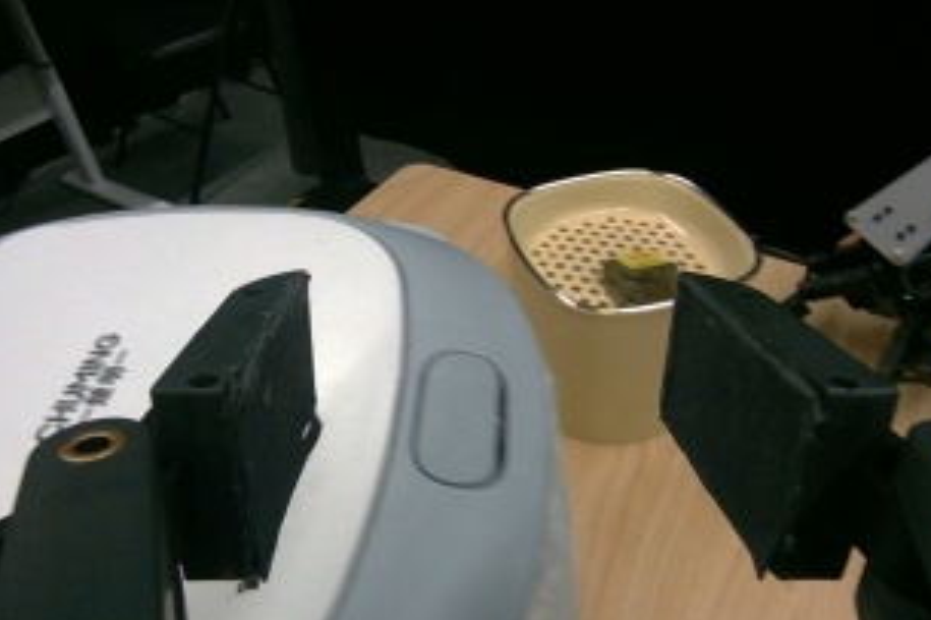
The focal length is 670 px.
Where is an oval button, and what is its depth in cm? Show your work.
Location: (462, 416)
Edges: (416, 419), (502, 419)
Apparent size = 502 - 416 = 86 px
Actual size ≈ 2.0 cm
Depth = focal length × actual size / apparent size = 670 × 2.0 / 86 = 15.6 cm
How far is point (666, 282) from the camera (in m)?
0.404
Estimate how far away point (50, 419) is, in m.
0.162
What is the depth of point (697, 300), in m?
0.100
